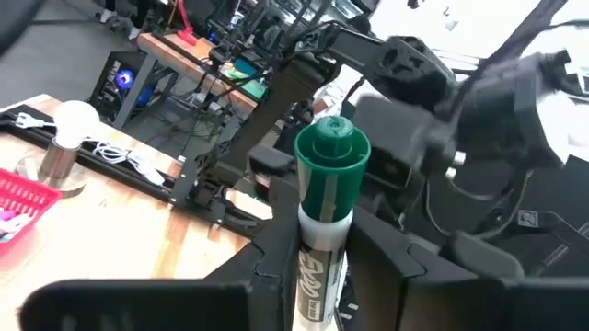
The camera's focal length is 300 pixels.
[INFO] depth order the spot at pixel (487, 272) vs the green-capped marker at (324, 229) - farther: The spot at pixel (487, 272).
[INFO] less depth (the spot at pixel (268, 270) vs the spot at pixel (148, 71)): The spot at pixel (268, 270).
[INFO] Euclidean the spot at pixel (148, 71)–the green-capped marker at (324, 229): 1887 millimetres.
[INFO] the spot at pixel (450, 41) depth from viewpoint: 3588 millimetres.
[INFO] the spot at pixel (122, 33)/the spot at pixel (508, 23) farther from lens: The spot at pixel (122, 33).
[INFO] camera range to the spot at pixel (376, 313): 74 millimetres.
